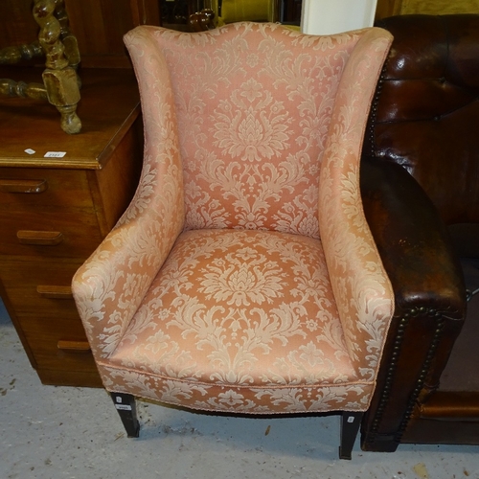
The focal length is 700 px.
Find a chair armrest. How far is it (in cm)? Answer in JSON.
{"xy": [350, 218], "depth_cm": 159.1}
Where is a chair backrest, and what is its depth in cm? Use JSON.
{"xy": [248, 120], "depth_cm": 172.9}
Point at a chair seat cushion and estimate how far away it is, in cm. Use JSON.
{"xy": [239, 328], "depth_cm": 154.7}
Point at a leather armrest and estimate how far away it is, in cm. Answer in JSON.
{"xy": [413, 296], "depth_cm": 140.7}
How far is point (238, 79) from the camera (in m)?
1.706
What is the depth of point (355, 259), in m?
1.490
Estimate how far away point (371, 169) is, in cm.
176.7
